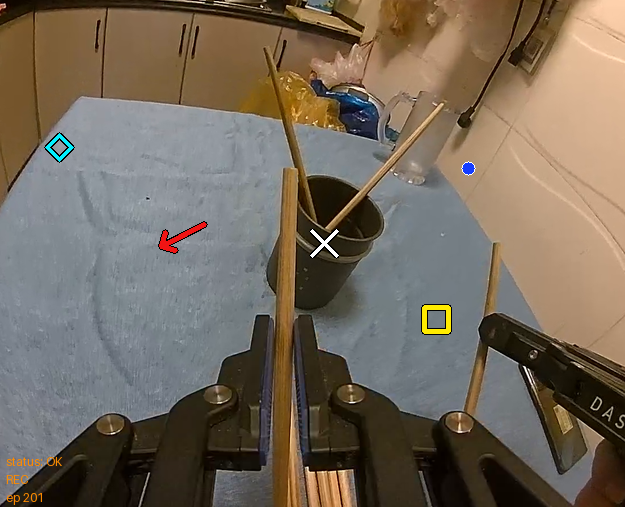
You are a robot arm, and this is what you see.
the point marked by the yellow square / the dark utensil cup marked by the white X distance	18.9 cm
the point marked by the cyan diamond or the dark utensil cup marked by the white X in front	The dark utensil cup marked by the white X
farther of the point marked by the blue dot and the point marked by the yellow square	The point marked by the blue dot
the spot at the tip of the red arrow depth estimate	31.6 cm
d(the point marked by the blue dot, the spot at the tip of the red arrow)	70.9 cm
